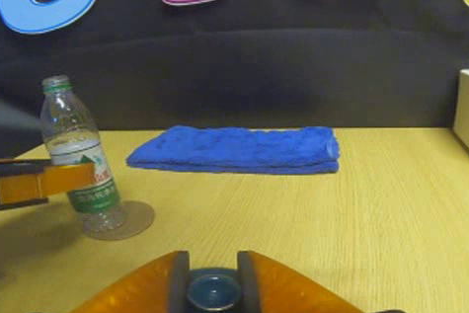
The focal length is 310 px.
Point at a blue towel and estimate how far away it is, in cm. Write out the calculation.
Location: (237, 150)
Edge pixels: (137, 148), (338, 151)
Span in pixels = √((338 - 137)² + (151 - 148)²) = 201 px
True span ≈ 35.3 cm
Depth = focal length · true span / span in pixels = 310 · 35.3 / 201 = 54.4 cm
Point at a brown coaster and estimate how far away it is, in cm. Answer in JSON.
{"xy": [141, 214], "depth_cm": 41.0}
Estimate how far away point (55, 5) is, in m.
0.56
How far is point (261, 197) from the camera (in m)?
0.42
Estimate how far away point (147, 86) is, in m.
0.65
